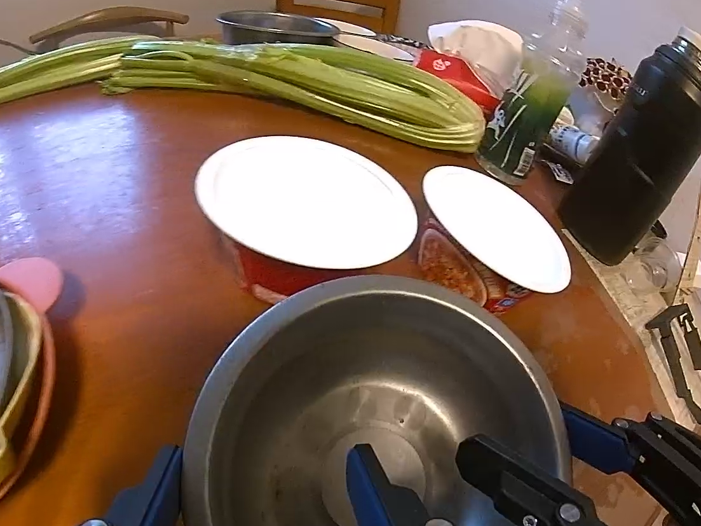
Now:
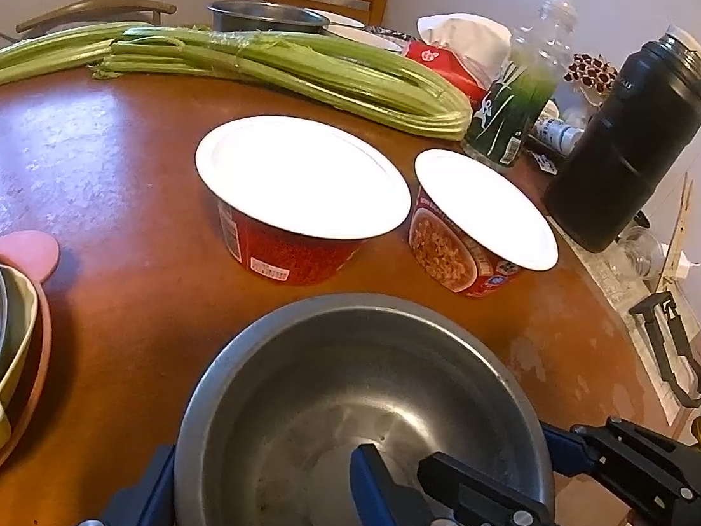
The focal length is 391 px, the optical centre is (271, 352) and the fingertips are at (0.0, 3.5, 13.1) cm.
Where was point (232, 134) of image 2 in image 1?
[235, 158]
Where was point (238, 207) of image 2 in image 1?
[238, 238]
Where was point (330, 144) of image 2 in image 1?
[337, 164]
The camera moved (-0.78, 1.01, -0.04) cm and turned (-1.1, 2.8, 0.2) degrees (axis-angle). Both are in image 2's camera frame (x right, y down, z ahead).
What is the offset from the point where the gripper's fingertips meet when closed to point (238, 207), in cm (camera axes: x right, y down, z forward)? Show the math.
Same point in image 1: (238, 238)
Lens distortion: too large to triangulate
Depth by eye ≈ 15.2 cm
Right of the camera ≈ -1.3 cm
Down from the camera ≈ -6.0 cm
Offset = (right, down, depth) - fingertips = (-1.3, -6.0, 15.2) - (0.0, 3.5, 13.1) = (-1.3, -9.5, 2.1) cm
Between the fingers? no
